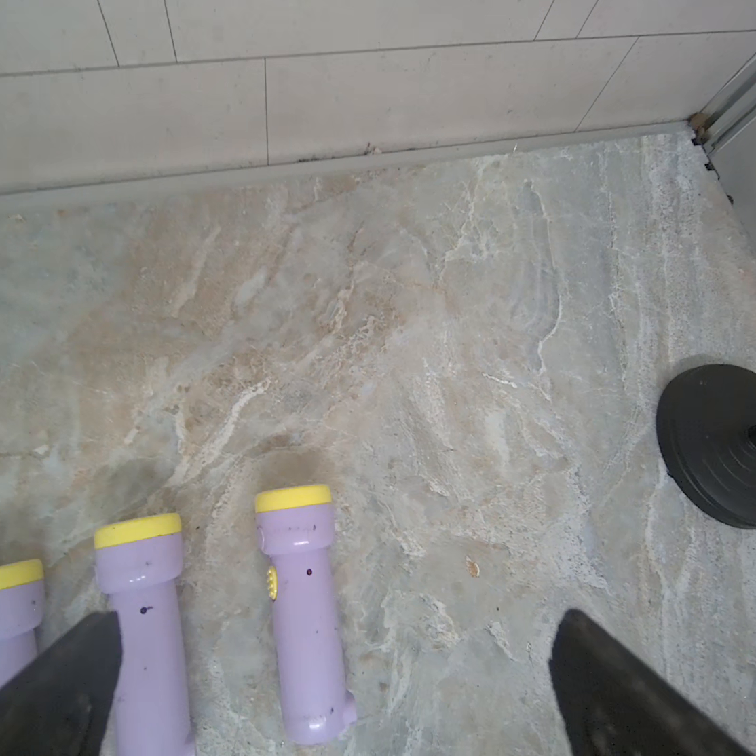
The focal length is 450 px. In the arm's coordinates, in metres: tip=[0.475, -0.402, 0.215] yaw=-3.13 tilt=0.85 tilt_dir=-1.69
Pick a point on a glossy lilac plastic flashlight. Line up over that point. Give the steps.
Glossy lilac plastic flashlight: pixel (293, 511)
Where the gripper would land: (291, 586)
Gap right in the picture ≈ -0.001 m
Gap up in the picture ≈ 0.035 m
Picture right, in the arm's axes = (cos(yaw), sin(yaw)) = (cos(-3.13), sin(-3.13)) = (-1.000, -0.012)
Picture up, in the arm's axes = (-sin(yaw), cos(yaw)) = (0.012, -1.000)
Move = gap right × picture right + gap up × picture up = -0.001 × (-1.000, -0.012) + 0.035 × (0.012, -1.000) = (0.001, -0.035) m
Goal = tip + move = (0.475, -0.402) + (0.001, -0.035) = (0.476, -0.437) m
Length of the move = √(0.001² + (-0.035)²) = 0.035 m
Lined up before the move (within 0.02 m)? 0.035 ≥ 0.02, so no
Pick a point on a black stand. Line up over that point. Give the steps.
Black stand: pixel (736, 438)
Where the gripper would land: (291, 586)
Gap right in the picture ≈ 0.320 m
Gap up in the picture ≈ 0.088 m
Picture right, in the arm's axes = (cos(yaw), sin(yaw)) = (cos(-3.13), sin(-3.13)) = (-1.000, -0.012)
Picture up, in the arm's axes = (-sin(yaw), cos(yaw)) = (0.012, -1.000)
Move = gap right × picture right + gap up × picture up = 0.320 × (-1.000, -0.012) + 0.088 × (0.012, -1.000) = (-0.319, -0.092) m
Goal = tip + move = (0.475, -0.402) + (-0.319, -0.092) = (0.156, -0.494) m
Length of the move = √((-0.319)² + (-0.092)²) = 0.332 m
Lined up before the move (within 0.02 m)? 0.332 ≥ 0.02, so no
